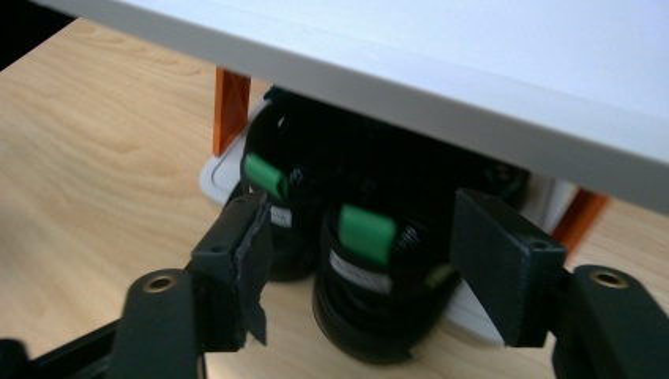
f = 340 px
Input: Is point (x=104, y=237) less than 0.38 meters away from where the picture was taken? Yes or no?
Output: Yes
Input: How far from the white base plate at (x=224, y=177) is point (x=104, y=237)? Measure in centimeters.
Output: 9.9 centimeters
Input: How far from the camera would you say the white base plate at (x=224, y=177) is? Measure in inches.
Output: 10.3 inches
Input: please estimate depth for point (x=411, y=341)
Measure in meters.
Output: 0.175 meters
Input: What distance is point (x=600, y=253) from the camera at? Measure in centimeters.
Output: 21.6 centimeters
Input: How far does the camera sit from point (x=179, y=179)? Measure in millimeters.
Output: 276 millimeters
